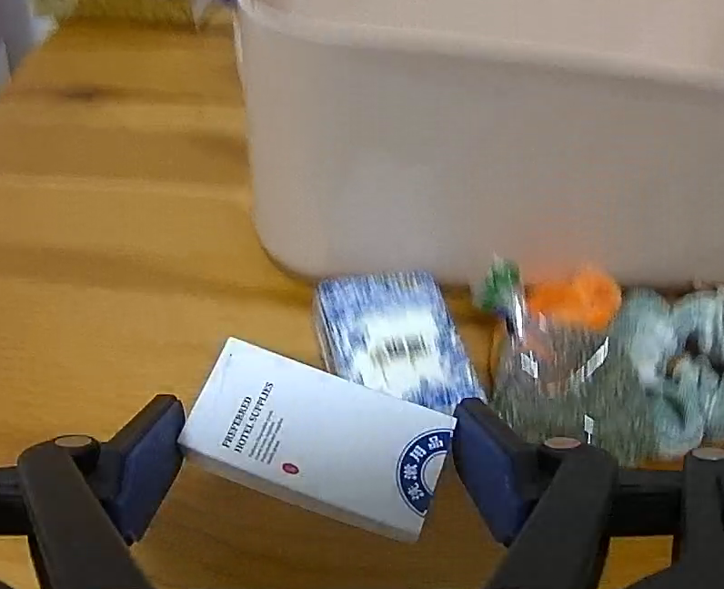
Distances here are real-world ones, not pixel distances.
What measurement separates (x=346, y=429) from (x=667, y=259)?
0.572ft

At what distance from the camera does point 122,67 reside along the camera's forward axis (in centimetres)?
37.9

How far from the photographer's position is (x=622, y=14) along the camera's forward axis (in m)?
0.374

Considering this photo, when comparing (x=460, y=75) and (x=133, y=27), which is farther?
(x=133, y=27)

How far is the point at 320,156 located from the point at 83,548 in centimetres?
16.6

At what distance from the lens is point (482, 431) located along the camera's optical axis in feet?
0.402

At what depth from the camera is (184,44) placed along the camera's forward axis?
40.6cm

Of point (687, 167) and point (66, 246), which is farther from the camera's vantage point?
point (66, 246)

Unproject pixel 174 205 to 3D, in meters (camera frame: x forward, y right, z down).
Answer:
(0.293, -0.083, -0.039)

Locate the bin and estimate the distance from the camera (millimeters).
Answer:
(502, 147), 211 millimeters

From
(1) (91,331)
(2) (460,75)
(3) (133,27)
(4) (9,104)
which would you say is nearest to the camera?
(2) (460,75)

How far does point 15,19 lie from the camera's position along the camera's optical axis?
1.886 feet

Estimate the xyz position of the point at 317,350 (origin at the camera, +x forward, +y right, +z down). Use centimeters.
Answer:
(24.4, -1.6, 2.0)

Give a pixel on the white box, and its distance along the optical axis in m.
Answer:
[320,440], 0.133 m

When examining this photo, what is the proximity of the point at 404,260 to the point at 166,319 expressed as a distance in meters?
0.091

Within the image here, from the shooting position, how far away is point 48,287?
0.251m

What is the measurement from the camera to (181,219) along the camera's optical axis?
0.287 m

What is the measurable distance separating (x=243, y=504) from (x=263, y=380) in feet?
0.264

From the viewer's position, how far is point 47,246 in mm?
267
